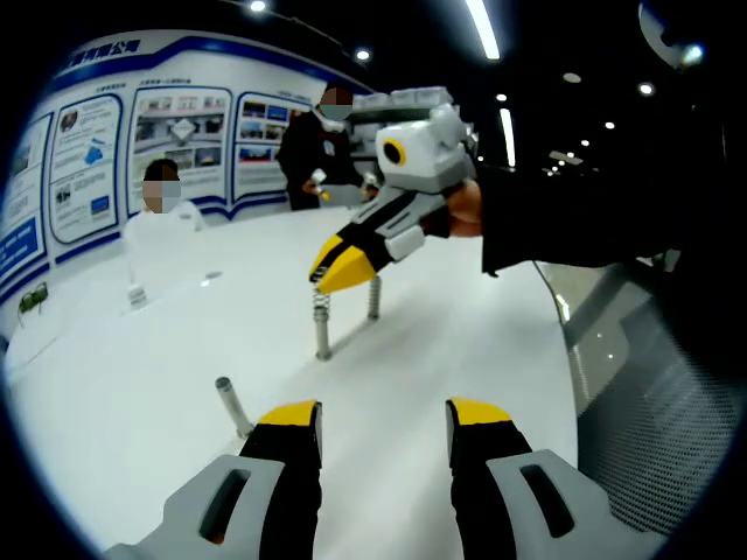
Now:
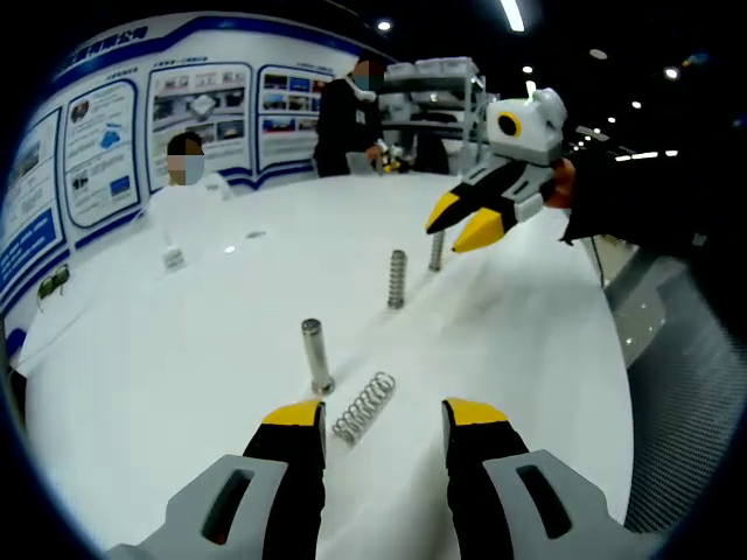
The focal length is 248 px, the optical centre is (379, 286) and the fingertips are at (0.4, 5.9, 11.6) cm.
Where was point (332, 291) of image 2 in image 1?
[269, 339]
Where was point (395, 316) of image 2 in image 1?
[323, 367]
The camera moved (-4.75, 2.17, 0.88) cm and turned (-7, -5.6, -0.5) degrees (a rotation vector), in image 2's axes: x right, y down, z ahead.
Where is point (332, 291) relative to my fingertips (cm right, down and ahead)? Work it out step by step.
Match in image 1: (269, 339)
Lens distortion: too large to triangulate
Estimated depth ≈ 26.7 cm
Right of the camera = (x − centre x) × depth / focal length = (332 − 379) × 26.7 / 248 = -5.1 cm
Down from the camera = (y − centre y) × depth / focal length = (291 − 286) × 26.7 / 248 = 0.5 cm
From the fingertips = (right, down, depth) − fingertips = (-5.1, 0.5, 26.7) − (0.4, 5.9, 11.6) = (-5.5, -5.4, 15.1) cm
Would closing now pinch that exact spot? no
